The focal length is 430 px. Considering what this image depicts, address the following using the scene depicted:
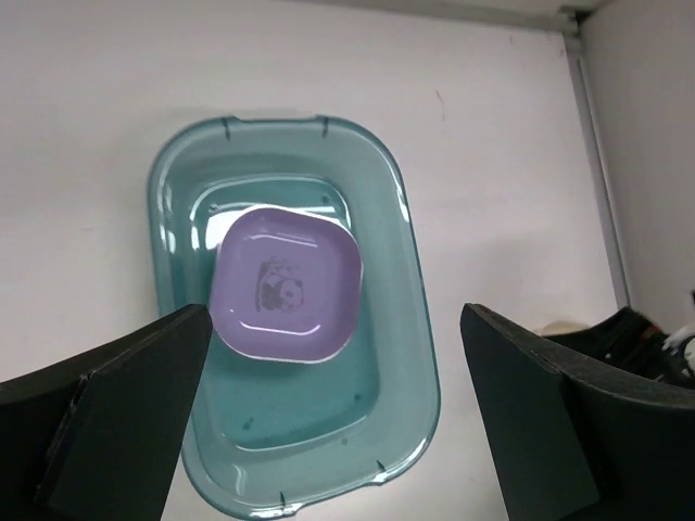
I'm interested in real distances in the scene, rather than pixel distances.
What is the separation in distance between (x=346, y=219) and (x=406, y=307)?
0.129 meters

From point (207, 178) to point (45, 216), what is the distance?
156 mm

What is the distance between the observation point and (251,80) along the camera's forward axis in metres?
0.496

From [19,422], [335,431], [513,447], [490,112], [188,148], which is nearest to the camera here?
[19,422]

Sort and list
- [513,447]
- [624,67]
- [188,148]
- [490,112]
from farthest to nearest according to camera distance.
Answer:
[624,67] → [490,112] → [188,148] → [513,447]

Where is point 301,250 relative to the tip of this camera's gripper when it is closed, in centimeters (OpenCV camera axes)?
(-4.5, -3.3, 29.4)

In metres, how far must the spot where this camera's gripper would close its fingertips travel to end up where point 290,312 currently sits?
0.294

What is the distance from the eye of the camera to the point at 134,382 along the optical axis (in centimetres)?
9.9

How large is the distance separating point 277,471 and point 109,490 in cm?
39.7

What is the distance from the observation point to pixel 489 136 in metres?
0.609

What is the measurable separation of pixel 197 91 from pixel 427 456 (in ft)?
1.642

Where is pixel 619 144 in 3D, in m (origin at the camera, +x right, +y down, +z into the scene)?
(0.447, -0.202, 0.699)

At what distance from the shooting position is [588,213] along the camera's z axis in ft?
2.153

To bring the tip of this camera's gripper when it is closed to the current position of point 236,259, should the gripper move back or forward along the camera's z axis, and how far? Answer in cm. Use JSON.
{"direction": "forward", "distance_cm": 26.9}

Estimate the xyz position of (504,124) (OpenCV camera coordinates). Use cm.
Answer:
(22.6, -21.0, 62.2)

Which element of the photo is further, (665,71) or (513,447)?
(665,71)

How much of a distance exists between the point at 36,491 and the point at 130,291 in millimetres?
390

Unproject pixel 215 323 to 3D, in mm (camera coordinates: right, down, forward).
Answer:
(-123, 52, 387)

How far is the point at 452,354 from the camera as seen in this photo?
538mm

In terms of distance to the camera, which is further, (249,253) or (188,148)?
(249,253)

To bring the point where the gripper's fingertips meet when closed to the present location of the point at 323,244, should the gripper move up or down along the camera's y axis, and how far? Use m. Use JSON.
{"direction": "up", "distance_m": 0.039}

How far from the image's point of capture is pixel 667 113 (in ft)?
2.067

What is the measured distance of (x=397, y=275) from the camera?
18.52 inches

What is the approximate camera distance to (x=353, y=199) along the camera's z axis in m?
0.511

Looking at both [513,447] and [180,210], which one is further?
[180,210]

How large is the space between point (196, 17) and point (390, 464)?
53.0 centimetres

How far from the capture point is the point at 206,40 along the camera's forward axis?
0.485 meters
